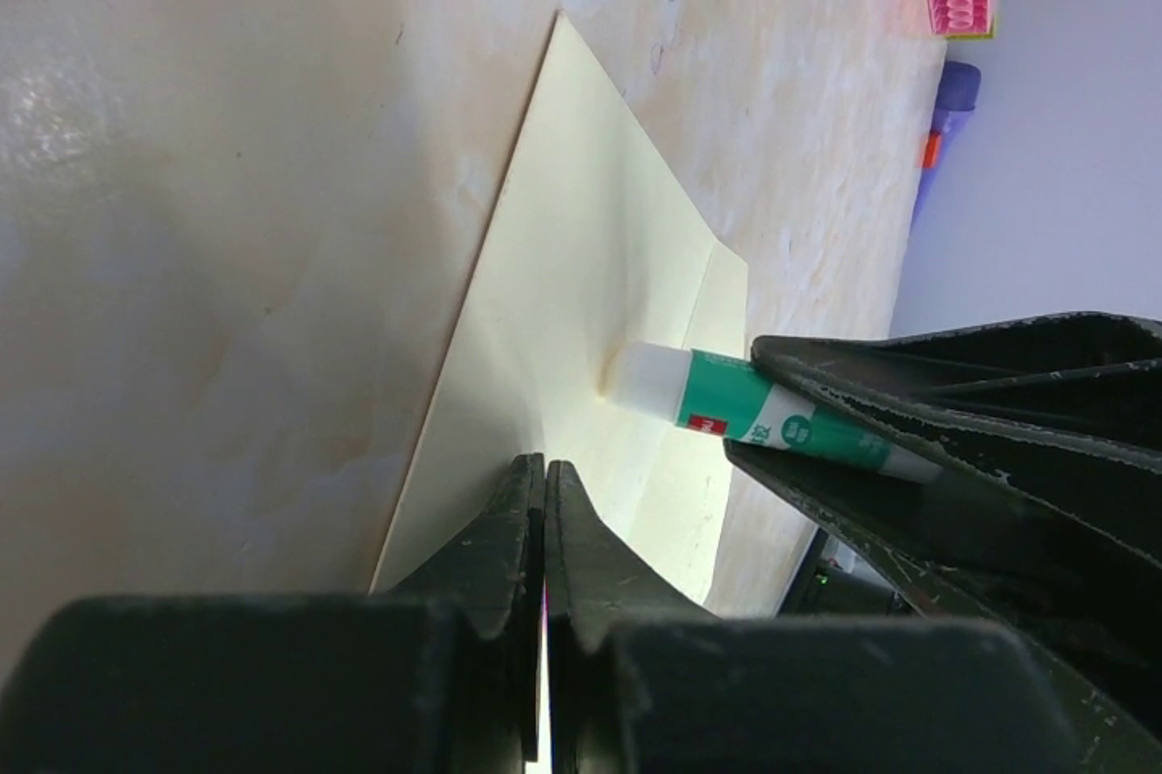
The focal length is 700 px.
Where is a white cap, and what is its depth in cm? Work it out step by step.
Position in the image: (651, 370)
Edge pixels: (607, 365), (684, 387)
Size in pixels = √((684 - 607)² + (387 - 365)²) = 80 px
True size ≈ 2.0 cm
Distance from the camera = focal length · true size / size in pixels = 700 · 2.0 / 80 = 17.5 cm
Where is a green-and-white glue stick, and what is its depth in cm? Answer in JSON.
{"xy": [698, 387], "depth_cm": 16.1}
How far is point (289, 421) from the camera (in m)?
0.097
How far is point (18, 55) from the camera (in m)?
0.062
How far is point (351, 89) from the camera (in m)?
0.092
